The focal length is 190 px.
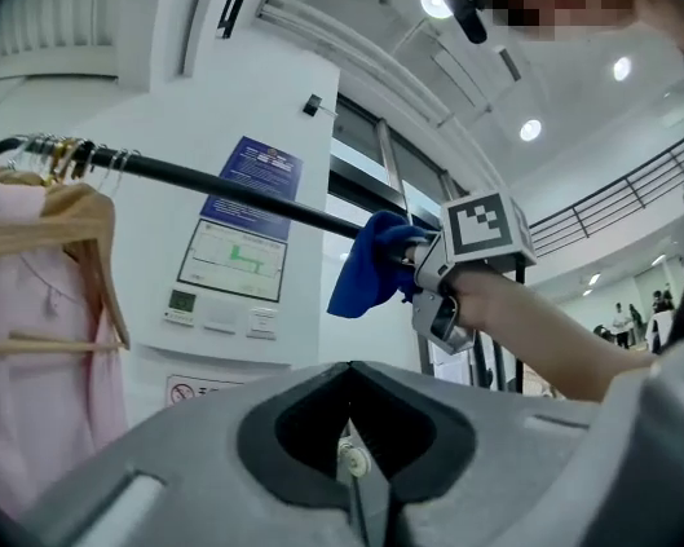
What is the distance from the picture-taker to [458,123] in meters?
2.55

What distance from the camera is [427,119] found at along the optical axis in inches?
103.22

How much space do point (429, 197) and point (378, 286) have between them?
2874 mm

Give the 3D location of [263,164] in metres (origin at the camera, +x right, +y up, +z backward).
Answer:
(-0.324, 0.441, -0.707)

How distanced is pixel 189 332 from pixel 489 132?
547.4 centimetres

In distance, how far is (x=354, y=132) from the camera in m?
2.18

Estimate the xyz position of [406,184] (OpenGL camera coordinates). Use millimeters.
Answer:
(816, 1137, -2270)

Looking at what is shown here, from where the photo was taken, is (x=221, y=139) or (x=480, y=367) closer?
(x=480, y=367)

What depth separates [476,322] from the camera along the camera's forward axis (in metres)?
0.16

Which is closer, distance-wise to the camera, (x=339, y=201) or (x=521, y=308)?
(x=521, y=308)

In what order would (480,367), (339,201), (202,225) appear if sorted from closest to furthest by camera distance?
(480,367) → (202,225) → (339,201)

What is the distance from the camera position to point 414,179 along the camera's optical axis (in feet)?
8.24

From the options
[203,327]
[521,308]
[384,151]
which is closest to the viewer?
[521,308]

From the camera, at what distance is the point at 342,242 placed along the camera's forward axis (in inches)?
50.41

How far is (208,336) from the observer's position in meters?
0.45

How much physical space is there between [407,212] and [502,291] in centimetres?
168.5

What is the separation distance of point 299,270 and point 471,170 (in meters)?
4.46

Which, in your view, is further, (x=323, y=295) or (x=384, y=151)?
(x=384, y=151)

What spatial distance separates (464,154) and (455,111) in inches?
34.79

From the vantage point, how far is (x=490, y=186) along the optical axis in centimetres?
370.6

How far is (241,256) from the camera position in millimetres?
558

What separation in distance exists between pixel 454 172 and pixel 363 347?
3962mm

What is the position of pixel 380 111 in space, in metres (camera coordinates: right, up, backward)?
(0.559, 2.414, -2.370)
